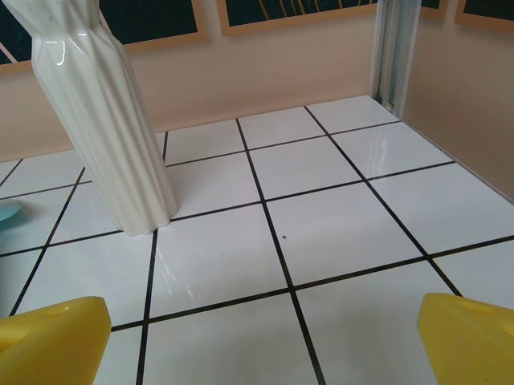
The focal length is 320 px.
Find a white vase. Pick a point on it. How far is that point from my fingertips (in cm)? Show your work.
Where the fingertips would meet: at (263, 312), depth ≈ 9.3 cm
White vase: at (104, 120), depth ≈ 21.4 cm
Forward = object depth - fingertip depth = 21.4 - 9.3 = 12.1 cm
Right of the fingertips ≈ -10.5 cm
Down from the fingertips ≈ -8.5 cm
Straight-line distance = √(forward² + right² + down²) = √(12.1² + (-10.5)² + (-8.5)²) = 18.1 cm
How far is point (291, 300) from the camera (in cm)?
21.0
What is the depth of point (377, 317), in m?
0.194
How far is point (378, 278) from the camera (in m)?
0.215
